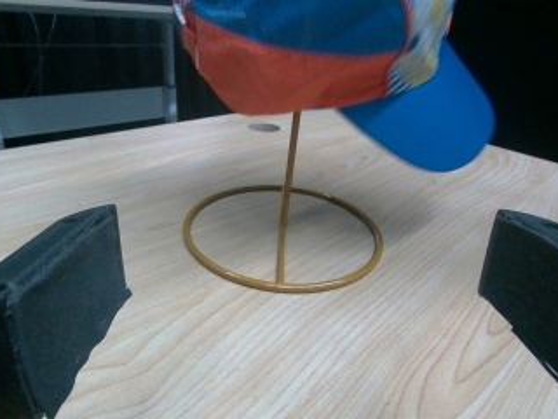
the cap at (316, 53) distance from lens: 0.200 m
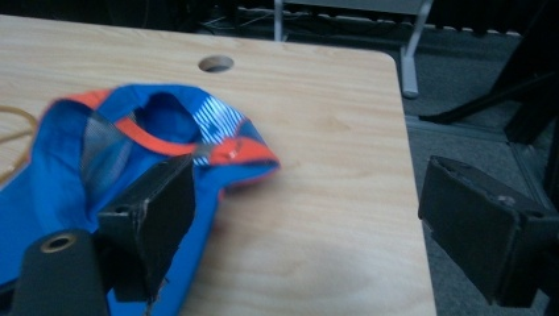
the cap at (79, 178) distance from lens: 0.240 m
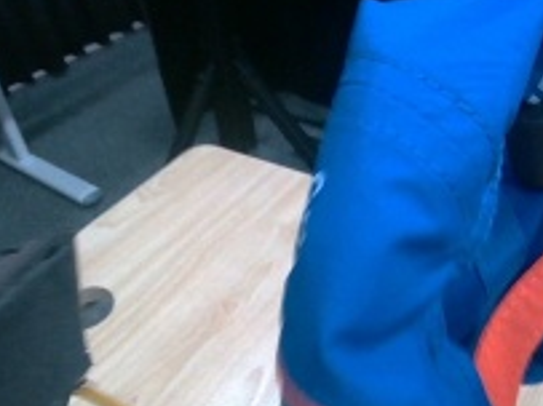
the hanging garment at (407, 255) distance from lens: 0.078 m
